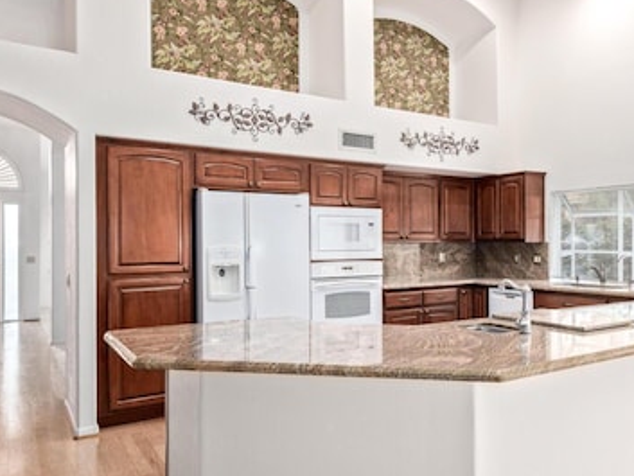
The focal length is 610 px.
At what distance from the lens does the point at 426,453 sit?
210cm

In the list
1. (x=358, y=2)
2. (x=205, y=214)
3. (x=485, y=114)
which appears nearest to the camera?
(x=205, y=214)

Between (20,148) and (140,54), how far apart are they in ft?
24.3

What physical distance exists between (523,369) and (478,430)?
293 millimetres

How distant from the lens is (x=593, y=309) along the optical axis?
3370 mm

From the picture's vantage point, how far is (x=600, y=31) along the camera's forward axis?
561 cm

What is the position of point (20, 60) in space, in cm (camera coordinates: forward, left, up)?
(410, 184, 112)

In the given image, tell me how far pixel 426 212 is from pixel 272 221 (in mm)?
2195

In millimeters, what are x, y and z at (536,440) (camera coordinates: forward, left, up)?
(2234, -843, -781)

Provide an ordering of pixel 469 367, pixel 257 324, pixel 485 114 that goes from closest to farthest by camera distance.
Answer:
pixel 469 367 → pixel 257 324 → pixel 485 114

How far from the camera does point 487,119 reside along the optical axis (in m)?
6.48

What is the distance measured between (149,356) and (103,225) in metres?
2.46

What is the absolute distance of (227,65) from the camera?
18.0 ft

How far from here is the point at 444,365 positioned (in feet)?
6.49

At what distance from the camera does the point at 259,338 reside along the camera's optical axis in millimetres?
2542

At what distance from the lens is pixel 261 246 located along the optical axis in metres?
4.88

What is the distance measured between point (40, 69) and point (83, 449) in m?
2.43

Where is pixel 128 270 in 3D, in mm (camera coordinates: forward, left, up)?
(4493, 1311, -230)

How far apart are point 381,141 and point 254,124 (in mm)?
1299

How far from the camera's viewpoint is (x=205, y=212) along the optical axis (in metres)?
4.65

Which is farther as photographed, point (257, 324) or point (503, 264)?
point (503, 264)

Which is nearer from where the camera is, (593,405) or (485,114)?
(593,405)

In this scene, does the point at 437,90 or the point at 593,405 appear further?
the point at 437,90
